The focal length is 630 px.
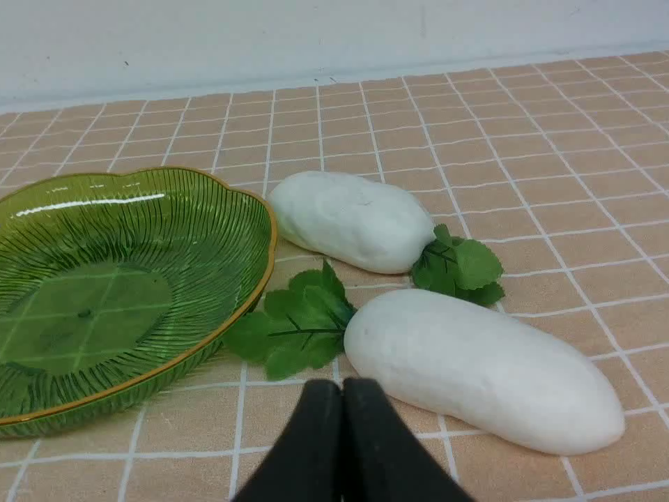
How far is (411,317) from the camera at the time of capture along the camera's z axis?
299 millimetres

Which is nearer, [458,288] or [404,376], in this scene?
[404,376]

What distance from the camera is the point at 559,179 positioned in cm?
50.3

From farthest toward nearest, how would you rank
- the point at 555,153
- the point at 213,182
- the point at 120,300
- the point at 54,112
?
the point at 54,112 > the point at 555,153 > the point at 213,182 > the point at 120,300

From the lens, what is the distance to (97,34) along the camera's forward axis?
72.7 centimetres

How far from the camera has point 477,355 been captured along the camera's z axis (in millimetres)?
278

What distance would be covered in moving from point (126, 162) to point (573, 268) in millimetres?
408

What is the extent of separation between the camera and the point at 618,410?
0.276m

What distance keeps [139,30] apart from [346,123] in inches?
10.97

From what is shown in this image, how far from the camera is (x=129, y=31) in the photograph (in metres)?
0.726

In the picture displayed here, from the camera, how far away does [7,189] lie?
0.560 meters

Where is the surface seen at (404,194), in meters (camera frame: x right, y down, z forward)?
(0.045, -0.036, 0.404)

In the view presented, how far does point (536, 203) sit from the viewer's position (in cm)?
47.5

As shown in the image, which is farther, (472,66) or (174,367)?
(472,66)

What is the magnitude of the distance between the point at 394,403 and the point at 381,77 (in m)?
0.518

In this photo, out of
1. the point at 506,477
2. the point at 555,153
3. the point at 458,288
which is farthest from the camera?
the point at 555,153

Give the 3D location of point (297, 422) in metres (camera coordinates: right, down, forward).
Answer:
(-0.006, 0.026, 0.097)

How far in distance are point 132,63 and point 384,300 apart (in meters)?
0.561

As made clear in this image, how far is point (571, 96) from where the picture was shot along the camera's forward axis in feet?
2.142

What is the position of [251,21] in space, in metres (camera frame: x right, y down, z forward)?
(-0.094, -0.261, 0.727)

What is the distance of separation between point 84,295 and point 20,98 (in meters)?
0.465

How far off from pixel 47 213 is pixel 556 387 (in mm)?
361

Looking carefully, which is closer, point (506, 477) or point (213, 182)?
point (506, 477)
